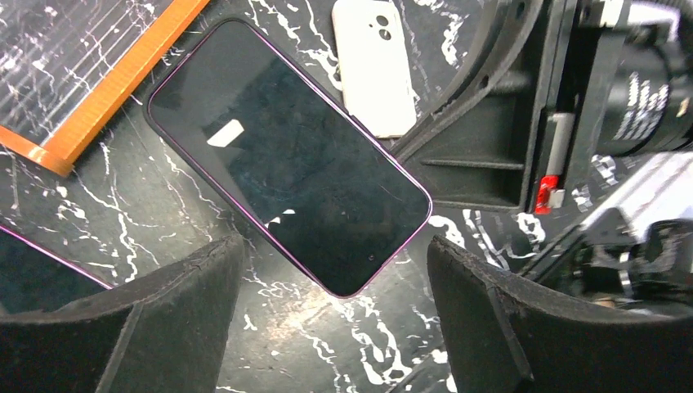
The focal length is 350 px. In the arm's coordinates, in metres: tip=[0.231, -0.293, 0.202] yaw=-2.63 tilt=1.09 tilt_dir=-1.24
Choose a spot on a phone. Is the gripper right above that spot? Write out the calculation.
Phone: at (287, 155)
Going straight down, the gripper lands at: (316, 245)
Offset right in the image ≈ -0.017 m
Offset up in the image ≈ 0.043 m
Image right, in the arm's axes = (cos(yaw), sin(yaw)) = (cos(-2.63), sin(-2.63)) = (-0.872, -0.490)
Image up, in the arm's axes = (-sin(yaw), cos(yaw)) = (0.490, -0.872)
Move = offset right × image right + offset up × image up = -0.017 × (-0.872, -0.490) + 0.043 × (0.490, -0.872) = (0.036, -0.029) m
Goal = tip + move = (0.231, -0.293) + (0.036, -0.029) = (0.267, -0.322) m
Length of the move = √(0.036² + (-0.029)²) = 0.046 m
Lined up (within 0.02 m)? 0.046 ≥ 0.02, so no
